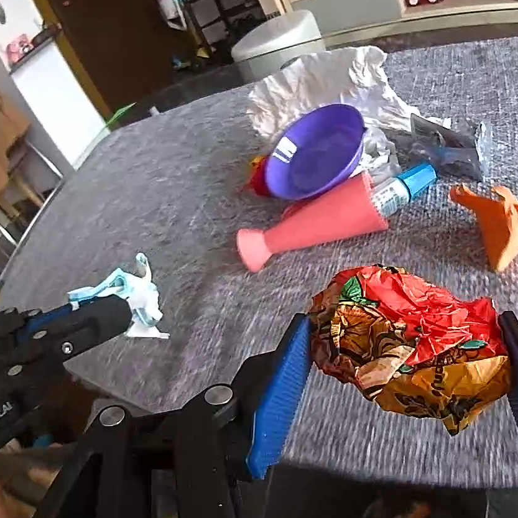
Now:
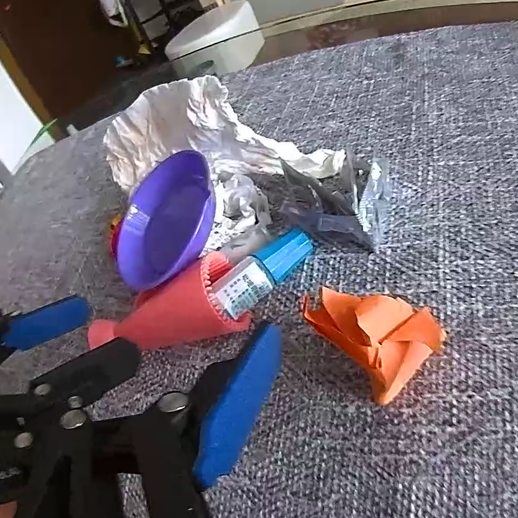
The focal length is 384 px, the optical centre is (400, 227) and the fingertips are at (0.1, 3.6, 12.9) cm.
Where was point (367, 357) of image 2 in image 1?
[506, 223]
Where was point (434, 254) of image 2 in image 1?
out of view
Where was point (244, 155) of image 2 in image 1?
[379, 113]
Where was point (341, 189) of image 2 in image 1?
[463, 133]
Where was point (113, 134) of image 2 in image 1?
[262, 90]
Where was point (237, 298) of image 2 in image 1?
[385, 203]
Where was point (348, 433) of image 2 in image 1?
[471, 293]
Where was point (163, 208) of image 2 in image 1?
[307, 147]
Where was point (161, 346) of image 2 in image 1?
[304, 248]
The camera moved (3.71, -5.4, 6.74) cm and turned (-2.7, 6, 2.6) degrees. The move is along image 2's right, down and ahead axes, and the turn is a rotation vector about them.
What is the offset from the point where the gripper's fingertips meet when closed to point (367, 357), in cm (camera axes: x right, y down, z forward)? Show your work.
Same point in image 1: (506, 223)
Lens distortion: small
Corrected for the turn = (506, 223) rotated by (2.7, -6, -2.6) degrees = (463, 201)
Shift in y = 201 - 357 = -156 px
Pixels from centre = 201 - 227 = -26 px
Depth = (focal length * move down - pixels from centre * move ahead) / shift = (384 * (-5.4) - (-26) * 6.74) / (-156) = (-2073.6 - (-175.24)) / (-156) = -1898.36 / (-156) = 12.2 cm
Right of the camera ≈ -1.1 cm
Down from the camera ≈ 4.3 cm
From the fingertips = (right, down, depth) - fingertips = (-1.1, 4.3, 12.2) - (0.1, 3.6, 12.9) = (-1.2, 0.7, -0.7) cm
Between the fingers? yes
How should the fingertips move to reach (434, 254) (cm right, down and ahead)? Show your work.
Same point in image 1: out of view, so can't triangulate
Depth by eye ≈ 17.0 cm
Right of the camera = (x - centre x) * depth / focal length = (434 - 400) * 17.0 / 384 = 1.5 cm
Down from the camera = (y - centre y) * depth / focal length = (254 - 227) * 17.0 / 384 = 1.2 cm
From the fingertips = (right, down, depth) - fingertips = (1.5, 1.2, 17.0) - (0.1, 3.6, 12.9) = (1.4, -2.4, 4.1) cm
Between the fingers? no
